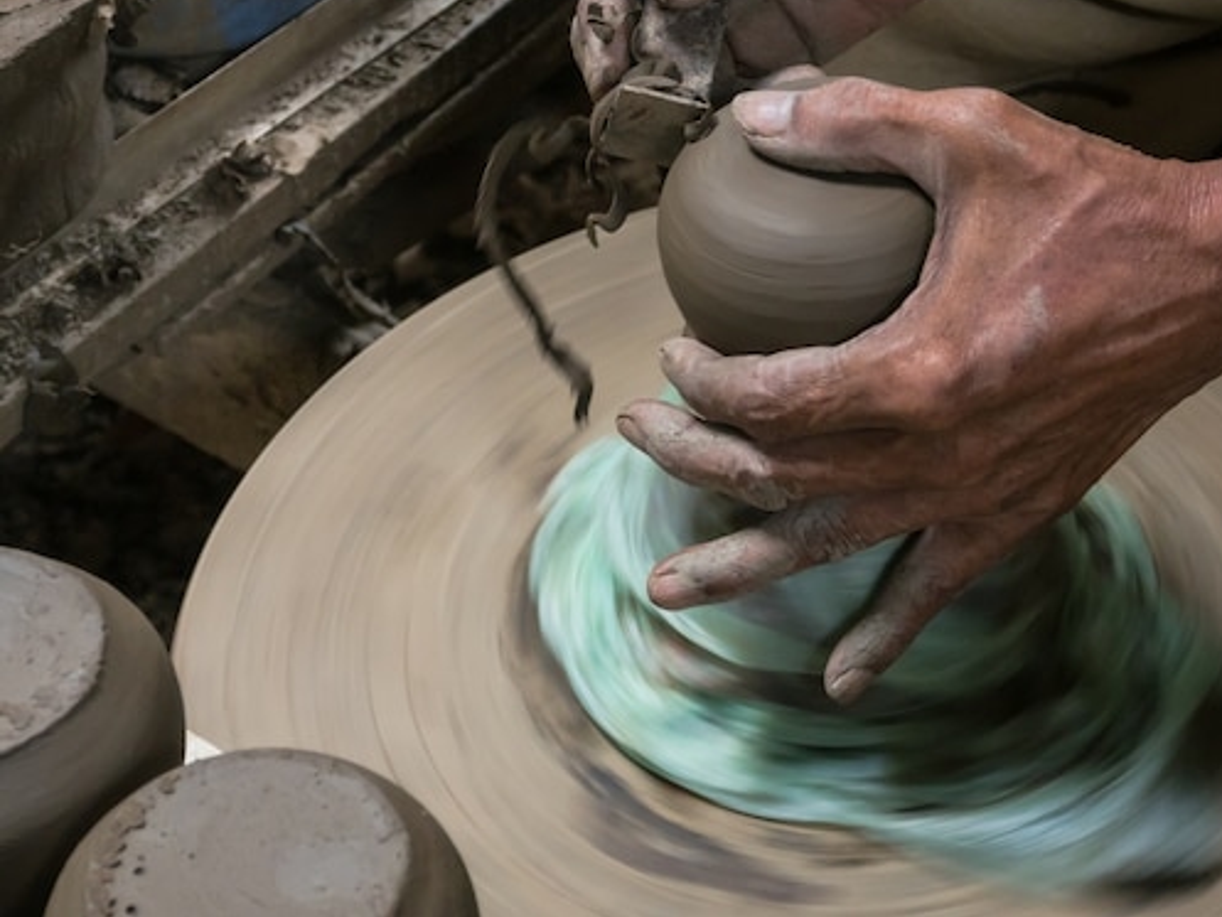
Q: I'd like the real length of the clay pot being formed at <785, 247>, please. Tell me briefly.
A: Judging from the image, the clay pot being formed at <785, 247> is about 65 mm long.
